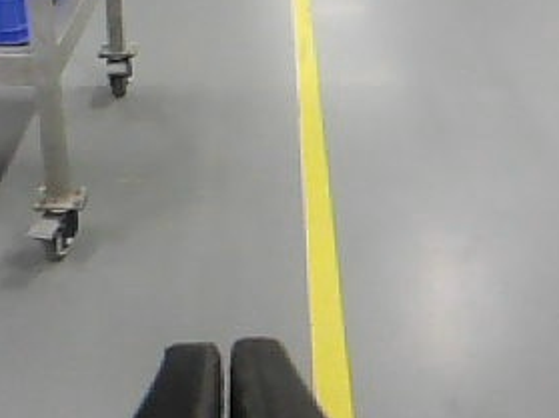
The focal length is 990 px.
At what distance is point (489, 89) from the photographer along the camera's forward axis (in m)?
2.524

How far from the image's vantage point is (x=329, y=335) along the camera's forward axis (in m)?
1.653

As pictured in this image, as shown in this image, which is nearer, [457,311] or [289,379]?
[289,379]

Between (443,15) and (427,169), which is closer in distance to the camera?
(427,169)

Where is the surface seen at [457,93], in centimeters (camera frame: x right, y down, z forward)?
(44.3, -29.1, 249.9)

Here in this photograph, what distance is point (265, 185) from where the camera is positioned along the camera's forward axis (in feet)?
6.863

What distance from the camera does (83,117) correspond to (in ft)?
7.813

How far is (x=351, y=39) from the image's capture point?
282.7 centimetres

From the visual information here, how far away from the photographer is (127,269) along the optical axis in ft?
5.956

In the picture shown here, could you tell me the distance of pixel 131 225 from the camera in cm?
194.6

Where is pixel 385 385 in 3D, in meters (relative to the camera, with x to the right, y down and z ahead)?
(0.161, 0.269, 1.547)

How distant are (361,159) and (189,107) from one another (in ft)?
1.596

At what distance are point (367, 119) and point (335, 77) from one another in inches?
10.60

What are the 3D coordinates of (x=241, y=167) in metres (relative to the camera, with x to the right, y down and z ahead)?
(-0.083, -0.092, 2.161)

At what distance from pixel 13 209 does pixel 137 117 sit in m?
0.488

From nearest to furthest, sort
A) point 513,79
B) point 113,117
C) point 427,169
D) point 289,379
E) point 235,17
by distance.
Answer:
point 289,379
point 427,169
point 113,117
point 513,79
point 235,17

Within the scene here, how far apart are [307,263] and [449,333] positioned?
0.302 metres

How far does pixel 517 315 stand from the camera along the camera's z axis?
170.8 centimetres

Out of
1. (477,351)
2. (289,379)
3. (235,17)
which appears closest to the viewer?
(289,379)

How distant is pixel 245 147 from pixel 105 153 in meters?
0.317

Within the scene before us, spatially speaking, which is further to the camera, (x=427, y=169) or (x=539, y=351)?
(x=427, y=169)

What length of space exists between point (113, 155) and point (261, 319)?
0.692m

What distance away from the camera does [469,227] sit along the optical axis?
6.391ft
